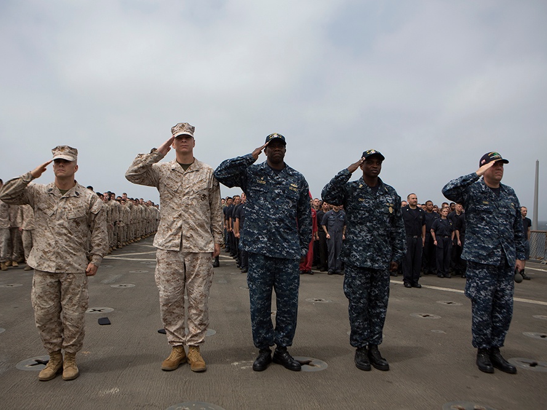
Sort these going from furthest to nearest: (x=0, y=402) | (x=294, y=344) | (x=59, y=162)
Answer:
(x=294, y=344), (x=59, y=162), (x=0, y=402)

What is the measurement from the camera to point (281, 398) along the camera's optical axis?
316cm

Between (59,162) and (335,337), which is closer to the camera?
(59,162)

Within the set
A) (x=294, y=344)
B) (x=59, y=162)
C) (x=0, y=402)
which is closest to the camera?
(x=0, y=402)

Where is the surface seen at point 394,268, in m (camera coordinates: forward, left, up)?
(3.93, -1.15, -0.61)

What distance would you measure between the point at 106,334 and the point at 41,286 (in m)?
1.52

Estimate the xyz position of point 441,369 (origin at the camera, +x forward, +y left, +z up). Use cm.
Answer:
(391, -159, -157)

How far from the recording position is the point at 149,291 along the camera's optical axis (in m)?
7.60

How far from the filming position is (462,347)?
4624 mm

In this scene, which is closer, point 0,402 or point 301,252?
point 0,402

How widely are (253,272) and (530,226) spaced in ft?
37.0

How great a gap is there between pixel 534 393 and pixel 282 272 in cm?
230

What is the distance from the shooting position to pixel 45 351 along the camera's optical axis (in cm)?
407

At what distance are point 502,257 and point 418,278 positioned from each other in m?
5.31

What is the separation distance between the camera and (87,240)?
12.5ft

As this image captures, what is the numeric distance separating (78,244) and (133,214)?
66.0 feet

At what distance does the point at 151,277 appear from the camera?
941 centimetres

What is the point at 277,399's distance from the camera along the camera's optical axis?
3139 mm

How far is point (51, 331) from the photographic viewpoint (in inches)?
139

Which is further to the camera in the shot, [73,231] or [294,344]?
[294,344]

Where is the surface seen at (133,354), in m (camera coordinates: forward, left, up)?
(4.07, 1.42, -1.52)

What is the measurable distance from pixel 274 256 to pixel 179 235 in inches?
35.7

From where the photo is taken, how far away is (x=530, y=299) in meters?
7.91
